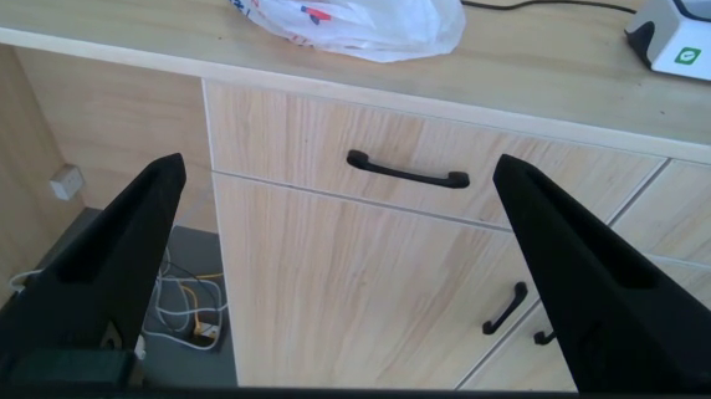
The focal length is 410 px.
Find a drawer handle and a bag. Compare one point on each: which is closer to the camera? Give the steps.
Drawer handle: pixel (458, 180), depth ≈ 42.2 cm
Bag: pixel (392, 19), depth ≈ 35.0 cm
Compare the depths: 35.0 < 42.2
Closer: bag
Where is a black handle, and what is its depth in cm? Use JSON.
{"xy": [491, 326], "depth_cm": 58.5}
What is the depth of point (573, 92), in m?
0.409
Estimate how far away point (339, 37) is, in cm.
38.9
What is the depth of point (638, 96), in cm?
41.7
